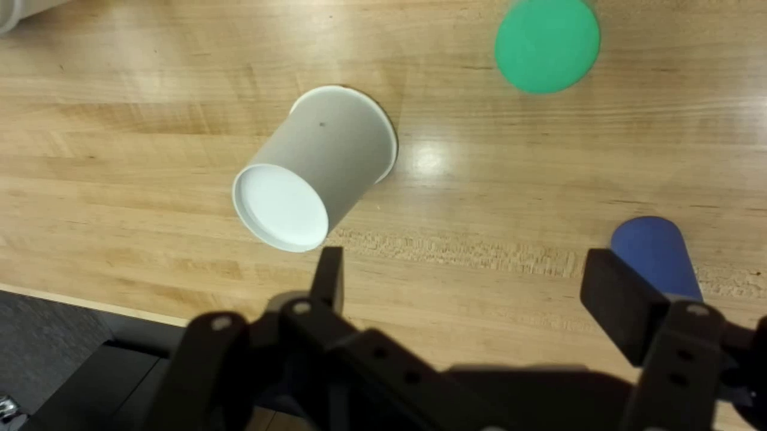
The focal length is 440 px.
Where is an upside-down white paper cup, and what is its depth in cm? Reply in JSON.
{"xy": [311, 161], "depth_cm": 22.8}
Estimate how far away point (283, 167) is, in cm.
22.0
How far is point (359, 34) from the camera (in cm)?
25.9
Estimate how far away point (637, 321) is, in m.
0.128
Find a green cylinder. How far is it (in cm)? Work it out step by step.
Location: (547, 45)
Opposite edges: (494, 47), (599, 47)
Span in the image = 599 - 494 = 105 px
Real span ≈ 3.7 cm
Distance = focal length * real span / span in the image = 440 * 3.7 / 105 = 15.5 cm
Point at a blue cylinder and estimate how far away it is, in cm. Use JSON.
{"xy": [654, 255], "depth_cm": 23.5}
